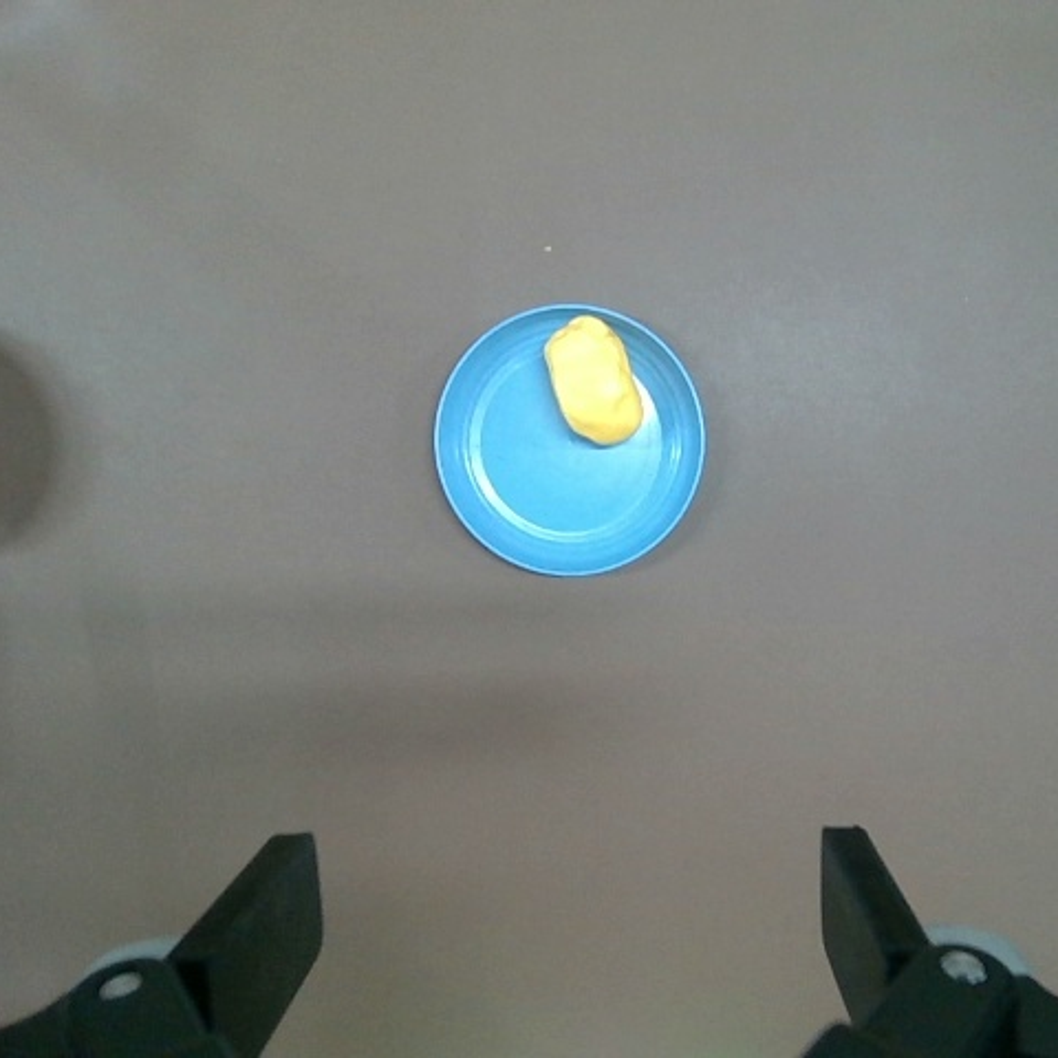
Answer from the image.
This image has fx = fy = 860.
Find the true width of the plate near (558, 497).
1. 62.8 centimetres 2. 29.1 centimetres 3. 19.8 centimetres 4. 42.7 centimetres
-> 3
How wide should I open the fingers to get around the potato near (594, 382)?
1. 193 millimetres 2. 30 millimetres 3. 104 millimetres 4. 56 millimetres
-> 4
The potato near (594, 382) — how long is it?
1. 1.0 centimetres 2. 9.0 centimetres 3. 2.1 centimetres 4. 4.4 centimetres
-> 2
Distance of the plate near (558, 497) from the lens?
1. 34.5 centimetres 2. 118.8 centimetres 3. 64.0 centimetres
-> 3
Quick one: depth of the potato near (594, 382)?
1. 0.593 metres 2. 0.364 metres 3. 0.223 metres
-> 1
